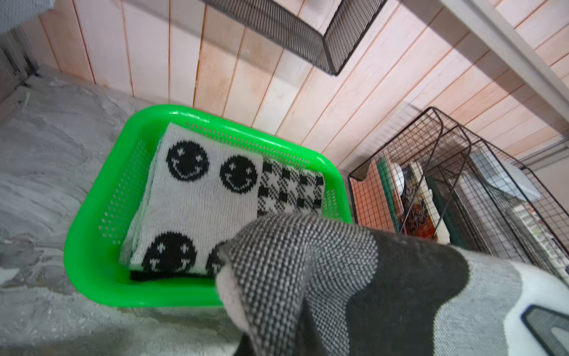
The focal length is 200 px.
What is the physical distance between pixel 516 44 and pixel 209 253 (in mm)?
550

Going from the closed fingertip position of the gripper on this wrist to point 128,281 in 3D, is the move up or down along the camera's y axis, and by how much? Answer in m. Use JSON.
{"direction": "down", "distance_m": 0.056}

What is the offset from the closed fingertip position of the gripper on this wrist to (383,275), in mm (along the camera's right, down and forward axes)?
(56, -2, 13)

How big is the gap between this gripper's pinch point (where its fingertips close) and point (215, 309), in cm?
24.9

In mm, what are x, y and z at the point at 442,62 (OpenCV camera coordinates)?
(314, -215, 384)

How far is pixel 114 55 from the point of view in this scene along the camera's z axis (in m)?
0.366

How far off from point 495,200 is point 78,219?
0.697m

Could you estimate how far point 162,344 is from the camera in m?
0.250

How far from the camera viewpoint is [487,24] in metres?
0.295

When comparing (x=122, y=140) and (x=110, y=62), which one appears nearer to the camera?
(x=122, y=140)

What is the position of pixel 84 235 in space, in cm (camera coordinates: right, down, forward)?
(-19.1, 4.9, 19.4)

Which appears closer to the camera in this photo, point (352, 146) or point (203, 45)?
point (203, 45)

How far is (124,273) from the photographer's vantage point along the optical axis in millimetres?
235

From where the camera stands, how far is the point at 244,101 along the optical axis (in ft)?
1.447

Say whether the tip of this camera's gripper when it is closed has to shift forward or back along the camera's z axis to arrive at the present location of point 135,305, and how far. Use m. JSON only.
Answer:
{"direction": "forward", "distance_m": 0.094}

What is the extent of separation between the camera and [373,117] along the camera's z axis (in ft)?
1.574

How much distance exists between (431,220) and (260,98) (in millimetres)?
441

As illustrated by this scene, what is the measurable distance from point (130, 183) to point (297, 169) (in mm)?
262

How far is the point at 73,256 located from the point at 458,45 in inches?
24.42

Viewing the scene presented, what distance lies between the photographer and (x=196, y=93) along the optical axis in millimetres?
426

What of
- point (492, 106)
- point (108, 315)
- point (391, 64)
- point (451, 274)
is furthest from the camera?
point (492, 106)

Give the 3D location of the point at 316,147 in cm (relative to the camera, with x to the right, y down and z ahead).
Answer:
(10.0, -8.7, 55.1)

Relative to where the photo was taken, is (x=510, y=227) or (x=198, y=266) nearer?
(x=198, y=266)

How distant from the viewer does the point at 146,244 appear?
9.44 inches

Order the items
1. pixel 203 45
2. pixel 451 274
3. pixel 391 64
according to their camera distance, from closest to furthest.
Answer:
1. pixel 451 274
2. pixel 203 45
3. pixel 391 64

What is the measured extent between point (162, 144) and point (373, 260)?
30.8 centimetres

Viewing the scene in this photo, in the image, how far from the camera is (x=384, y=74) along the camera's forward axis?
401 mm
